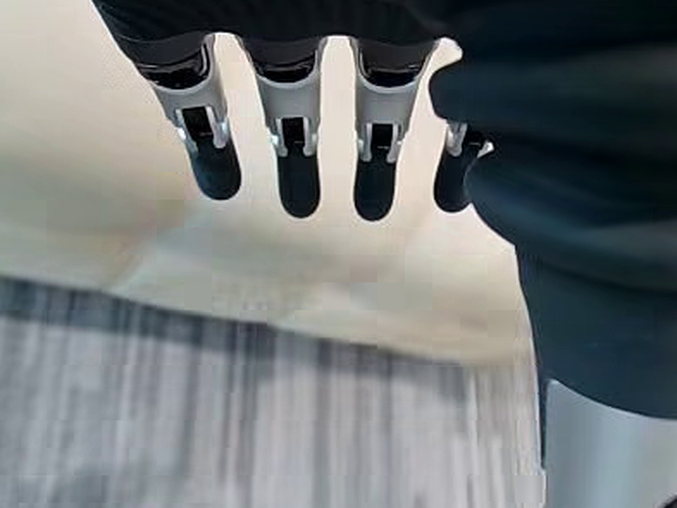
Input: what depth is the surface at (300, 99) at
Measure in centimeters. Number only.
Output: 15.8
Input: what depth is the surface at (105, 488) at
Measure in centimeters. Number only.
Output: 55.8
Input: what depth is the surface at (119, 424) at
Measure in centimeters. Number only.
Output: 59.8
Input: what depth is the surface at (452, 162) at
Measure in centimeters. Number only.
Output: 16.4
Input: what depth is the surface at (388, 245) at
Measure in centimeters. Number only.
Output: 56.4
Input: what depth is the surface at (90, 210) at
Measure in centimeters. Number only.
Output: 44.5
